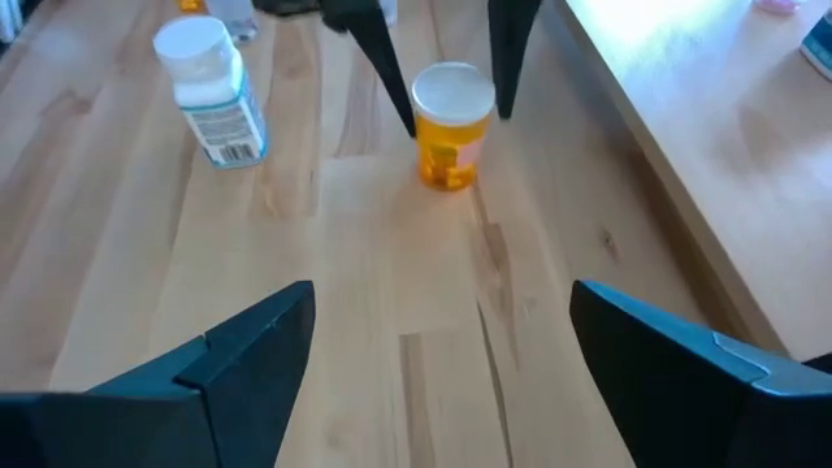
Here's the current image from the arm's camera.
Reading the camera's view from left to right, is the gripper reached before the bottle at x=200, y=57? no
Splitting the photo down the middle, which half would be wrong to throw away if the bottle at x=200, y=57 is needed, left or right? left
